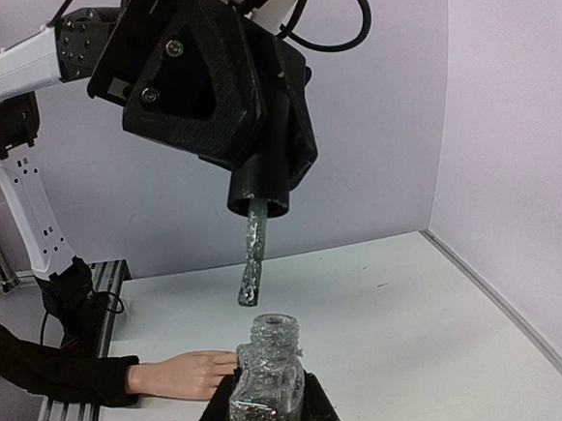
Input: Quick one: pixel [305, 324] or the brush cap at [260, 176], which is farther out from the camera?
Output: Pixel [305, 324]
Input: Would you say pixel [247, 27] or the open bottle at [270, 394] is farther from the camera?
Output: Pixel [247, 27]
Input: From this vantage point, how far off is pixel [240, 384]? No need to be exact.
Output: 8 cm
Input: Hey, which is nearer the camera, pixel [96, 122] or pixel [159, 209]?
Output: Pixel [96, 122]
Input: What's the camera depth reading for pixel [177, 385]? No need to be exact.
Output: 39 cm
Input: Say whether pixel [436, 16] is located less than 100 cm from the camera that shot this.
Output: Yes
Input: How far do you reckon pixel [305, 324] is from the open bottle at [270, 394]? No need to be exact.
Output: 49 cm
